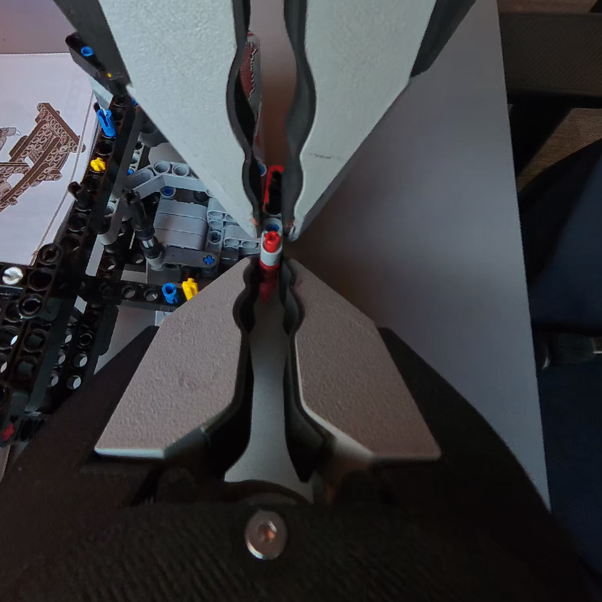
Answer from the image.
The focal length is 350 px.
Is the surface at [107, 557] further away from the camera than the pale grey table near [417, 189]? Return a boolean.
False
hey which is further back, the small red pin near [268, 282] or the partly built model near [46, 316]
small red pin
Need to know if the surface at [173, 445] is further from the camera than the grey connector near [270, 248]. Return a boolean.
False
